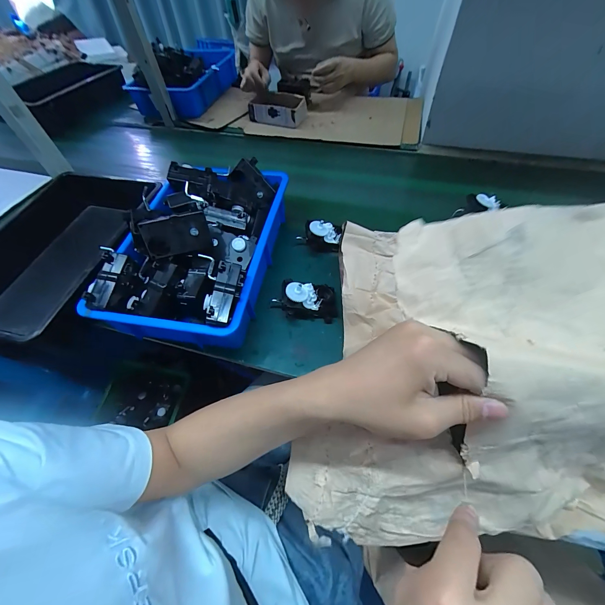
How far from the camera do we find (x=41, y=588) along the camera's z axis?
0.164m

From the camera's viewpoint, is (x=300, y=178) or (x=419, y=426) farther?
(x=300, y=178)

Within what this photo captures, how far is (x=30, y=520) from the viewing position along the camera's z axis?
19.2 cm

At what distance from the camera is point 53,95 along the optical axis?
3.791 ft

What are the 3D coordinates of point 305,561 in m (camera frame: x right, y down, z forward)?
(0.004, 0.360, 0.397)

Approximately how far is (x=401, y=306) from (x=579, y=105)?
96.1 centimetres

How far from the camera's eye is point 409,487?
0.860 ft

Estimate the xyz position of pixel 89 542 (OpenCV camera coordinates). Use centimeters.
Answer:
(-15.7, 17.7, 21.1)

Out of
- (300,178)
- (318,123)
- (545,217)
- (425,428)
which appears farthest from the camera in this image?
(318,123)

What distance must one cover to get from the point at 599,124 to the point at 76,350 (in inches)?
69.18

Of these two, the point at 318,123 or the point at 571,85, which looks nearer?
the point at 571,85

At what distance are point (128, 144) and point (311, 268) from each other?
0.918 m

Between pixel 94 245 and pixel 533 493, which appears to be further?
pixel 94 245

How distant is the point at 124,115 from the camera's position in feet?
3.874

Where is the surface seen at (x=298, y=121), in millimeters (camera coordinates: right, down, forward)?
(-14, -638, 1007)

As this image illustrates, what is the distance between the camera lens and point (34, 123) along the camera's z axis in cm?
66.4

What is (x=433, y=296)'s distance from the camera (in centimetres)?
26.0

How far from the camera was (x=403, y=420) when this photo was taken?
0.676 feet

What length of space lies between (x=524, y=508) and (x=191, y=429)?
1.118 feet

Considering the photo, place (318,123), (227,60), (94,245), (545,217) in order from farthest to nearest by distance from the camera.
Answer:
(227,60) → (318,123) → (94,245) → (545,217)

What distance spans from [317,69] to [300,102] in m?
0.134

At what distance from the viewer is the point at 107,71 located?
3.915 feet
